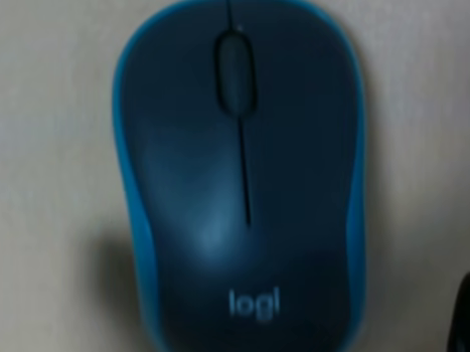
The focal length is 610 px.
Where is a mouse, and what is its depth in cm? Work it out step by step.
Location: (240, 124)
Opposite edges: (124, 188), (364, 186)
Span in pixels = √((364 − 124)² + (188 − 186)²) = 240 px
True span ≈ 5.4 cm
Distance from the camera = focal length × true span / span in pixels = 610 × 5.4 / 240 = 13.7 cm
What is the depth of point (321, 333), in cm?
13.8
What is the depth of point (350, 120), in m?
0.14
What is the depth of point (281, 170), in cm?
13.4
